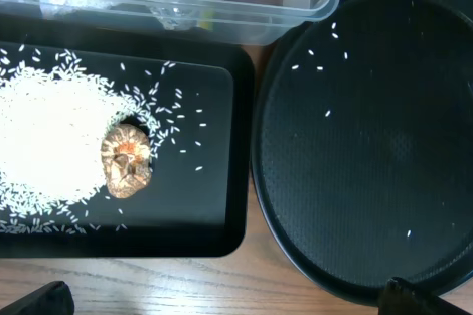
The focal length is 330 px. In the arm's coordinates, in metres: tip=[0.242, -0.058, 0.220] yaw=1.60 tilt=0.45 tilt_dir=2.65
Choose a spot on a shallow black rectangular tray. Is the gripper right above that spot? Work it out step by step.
Shallow black rectangular tray: at (182, 216)
Spot straight below the gripper: (171, 199)
Gap right in the image ≈ 0.010 m
Gap up in the image ≈ -0.018 m
Image right, in the arm's axes = (cos(yaw), sin(yaw)) = (cos(1.60), sin(1.60)) = (-0.029, 1.000)
Image up, in the arm's axes = (-sin(yaw), cos(yaw)) = (-1.000, -0.029)
Move = gap right × image right + gap up × image up = 0.010 × (-0.029, 1.000) + (-0.018) × (-1.000, -0.029) = (0.018, 0.011) m
Target = tip + move = (0.242, -0.058) + (0.018, 0.011) = (0.260, -0.047) m
Distance to move = √(0.018² + 0.011²) = 0.021 m
Lined up (within 0.02 m)? 0.021 ≥ 0.02, so no
